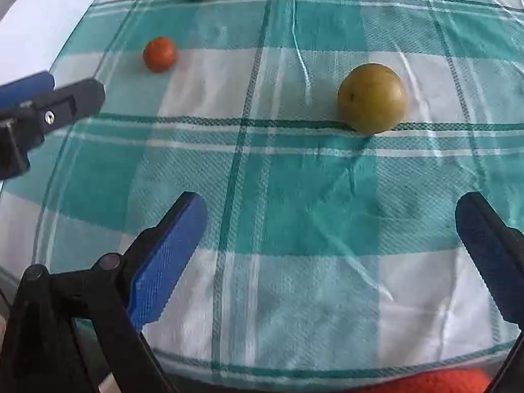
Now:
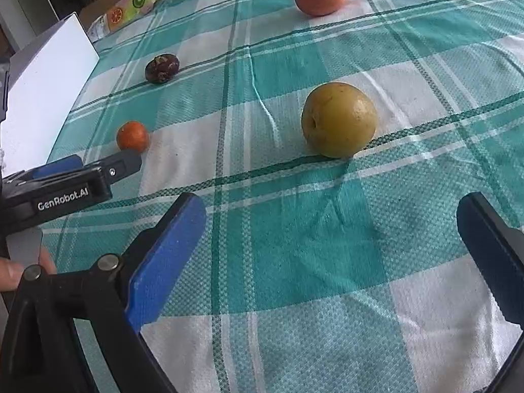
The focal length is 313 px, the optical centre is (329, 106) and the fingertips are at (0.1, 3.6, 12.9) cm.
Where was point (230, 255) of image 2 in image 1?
[244, 198]
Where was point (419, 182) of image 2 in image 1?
[425, 175]
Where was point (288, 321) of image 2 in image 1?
[287, 269]
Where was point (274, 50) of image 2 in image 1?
[318, 0]
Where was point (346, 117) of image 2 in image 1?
[384, 103]
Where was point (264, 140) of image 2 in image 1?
[294, 92]
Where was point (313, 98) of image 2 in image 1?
[359, 76]
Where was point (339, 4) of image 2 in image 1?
out of view
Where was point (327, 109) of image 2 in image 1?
[371, 92]
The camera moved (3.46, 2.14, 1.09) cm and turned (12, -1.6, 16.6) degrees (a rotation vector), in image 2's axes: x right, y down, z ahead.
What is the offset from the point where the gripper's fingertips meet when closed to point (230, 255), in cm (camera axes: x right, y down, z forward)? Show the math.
Match in image 1: (244, 198)
Lens distortion: too large to triangulate
Depth by eye ≈ 16.7 cm
Right of the camera ≈ -6.0 cm
Down from the camera ≈ 9.0 cm
From the fingertips = (right, down, depth) - fingertips = (-6.0, 9.0, 16.7) - (0.1, 3.6, 12.9) = (-6.1, 5.4, 3.8) cm
Between the fingers? no
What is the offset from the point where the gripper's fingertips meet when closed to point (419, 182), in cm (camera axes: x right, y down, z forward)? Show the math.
Match in image 1: (425, 175)
Lens distortion: small
With the camera's turn undone = (425, 175) rotated by (-12, 1.6, -16.6) degrees = (468, 213)
Disparity in x = 468 - 419 = 49 px
Pixels from centre = 468 - 329 = 139 px
Depth = (focal length · move right - pixels from centre · move ahead) / disparity = (313 · 3.46 - 139 · 1.09) / 49 = (1082.98 - 151.51) / 49 = 931.47 / 49 = 19.0 cm
Right of the camera ≈ 5.7 cm
Down from the camera ≈ 4.8 cm
From the fingertips = (right, down, depth) - fingertips = (5.7, 4.8, 19.0) - (0.1, 3.6, 12.9) = (5.6, 1.2, 6.1) cm
Between the fingers? no
